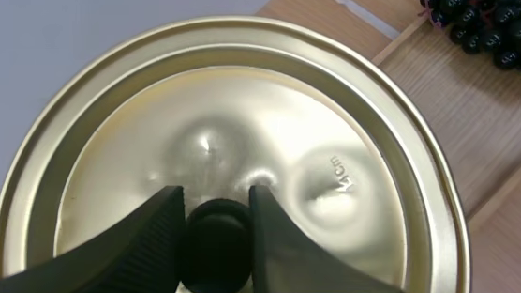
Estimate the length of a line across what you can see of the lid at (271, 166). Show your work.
Physical size ~ 15.8 cm
Edges: (27, 136), (455, 189)
Size in pixels = sqrt((455 - 27)**2 + (189 - 136)**2) = 431 px
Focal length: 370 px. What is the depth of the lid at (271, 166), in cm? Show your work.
Depth = focal length * physical size / size in pixels = 370 * 15.8 / 431 = 13.6 cm
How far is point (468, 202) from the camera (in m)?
0.30
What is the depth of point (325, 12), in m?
0.41
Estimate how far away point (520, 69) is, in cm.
30.8
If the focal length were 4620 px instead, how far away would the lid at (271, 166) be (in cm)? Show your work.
Depth = focal length * physical size / size in pixels = 4620 * 15.8 / 431 = 169.4 cm
